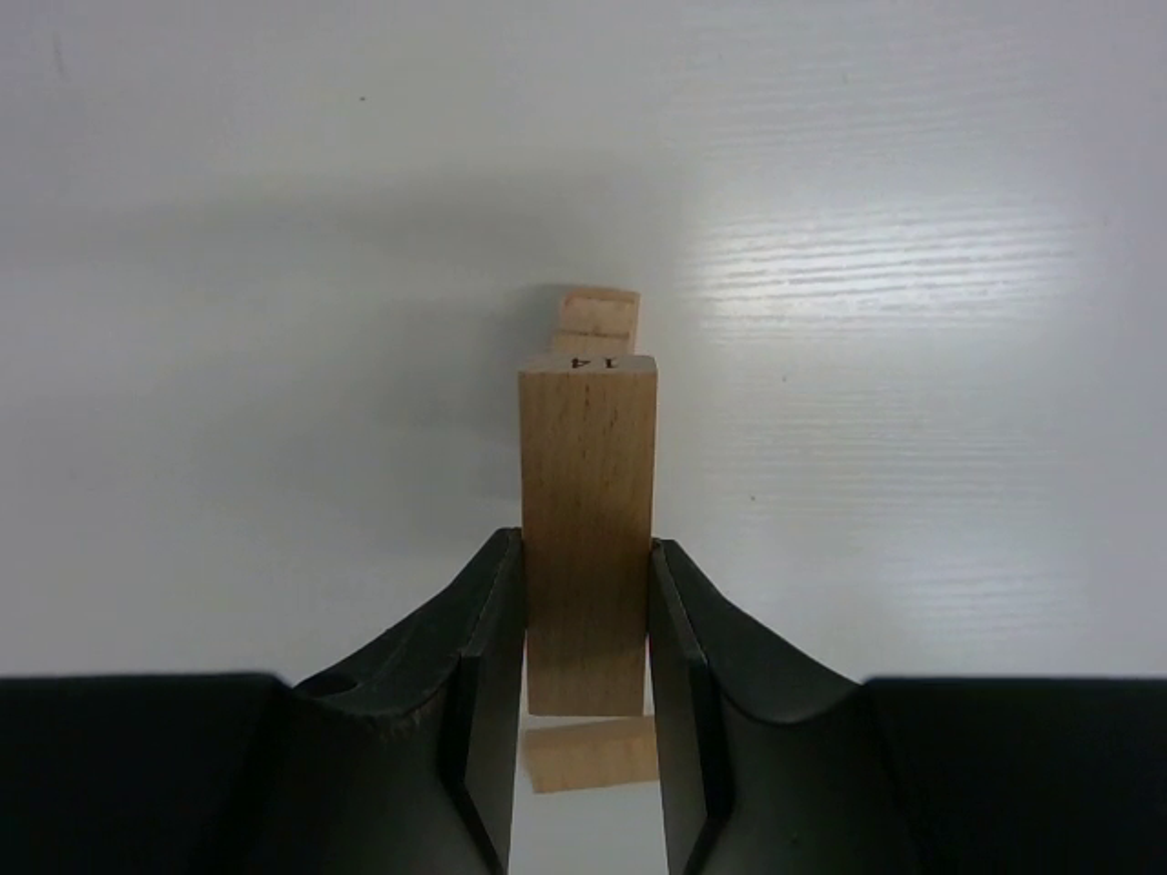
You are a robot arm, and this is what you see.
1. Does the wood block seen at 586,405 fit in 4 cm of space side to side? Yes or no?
Yes
